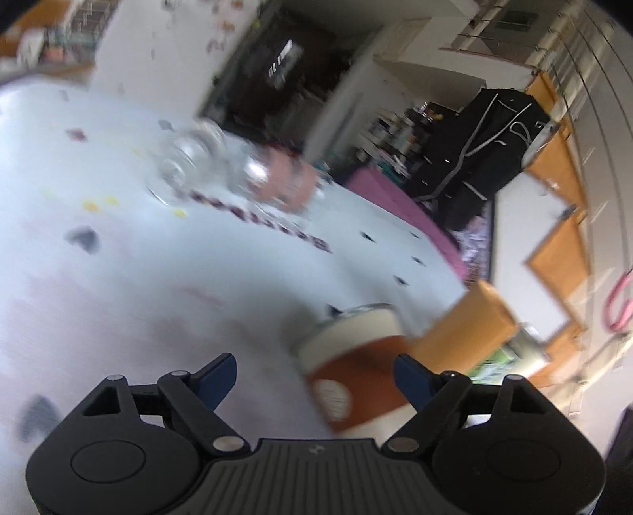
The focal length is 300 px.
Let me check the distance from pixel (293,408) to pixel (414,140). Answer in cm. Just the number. 170.3
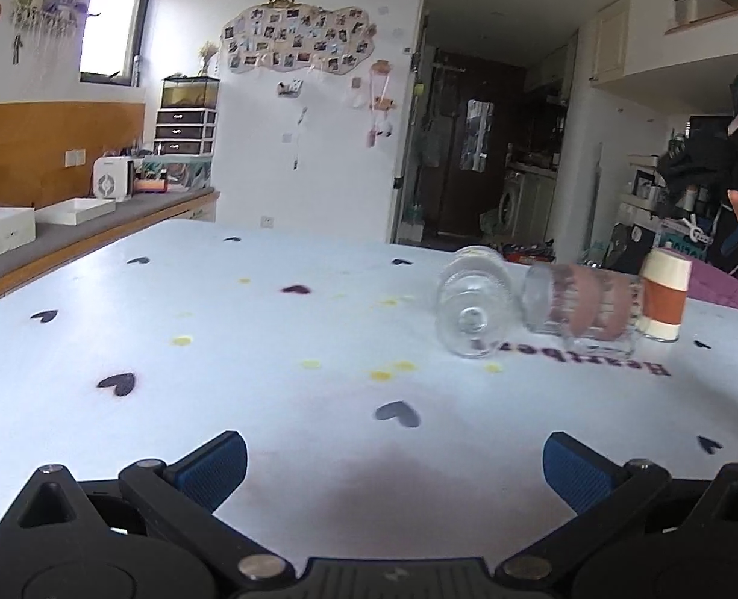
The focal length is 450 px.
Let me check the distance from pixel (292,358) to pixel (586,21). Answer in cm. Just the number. 286.0
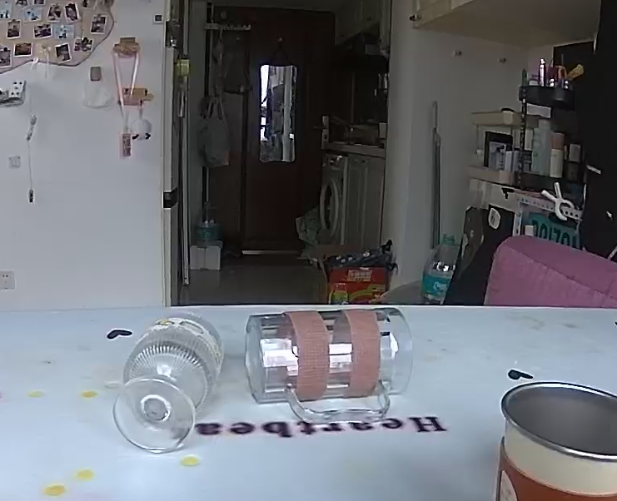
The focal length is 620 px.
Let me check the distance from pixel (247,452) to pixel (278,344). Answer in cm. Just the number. 9.1
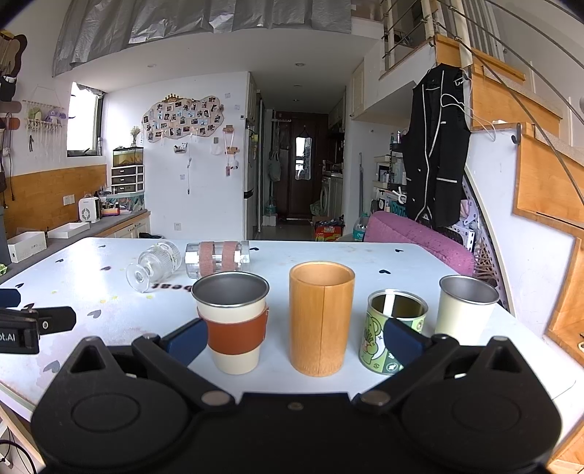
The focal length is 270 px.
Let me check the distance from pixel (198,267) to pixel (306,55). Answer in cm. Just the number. 211.8
